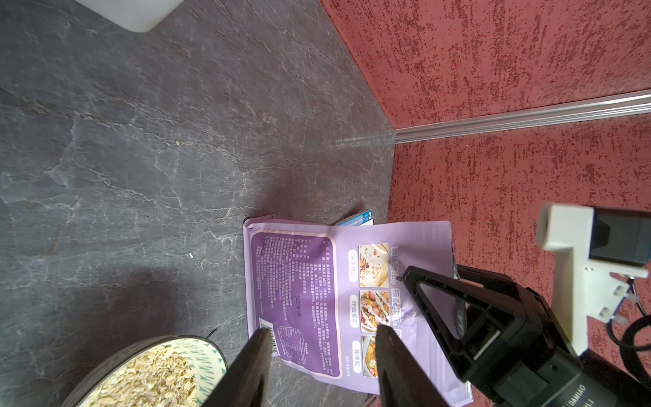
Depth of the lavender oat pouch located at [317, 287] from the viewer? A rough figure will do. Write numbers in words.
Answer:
Nine inches.
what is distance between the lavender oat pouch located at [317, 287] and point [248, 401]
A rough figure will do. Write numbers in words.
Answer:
Seven inches.
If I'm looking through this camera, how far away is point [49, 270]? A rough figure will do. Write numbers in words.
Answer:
Six inches.
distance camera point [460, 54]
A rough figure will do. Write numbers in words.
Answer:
Twenty inches.
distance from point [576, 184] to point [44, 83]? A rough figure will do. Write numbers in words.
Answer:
Thirty-four inches.
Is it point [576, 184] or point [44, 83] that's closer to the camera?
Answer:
Point [44, 83].
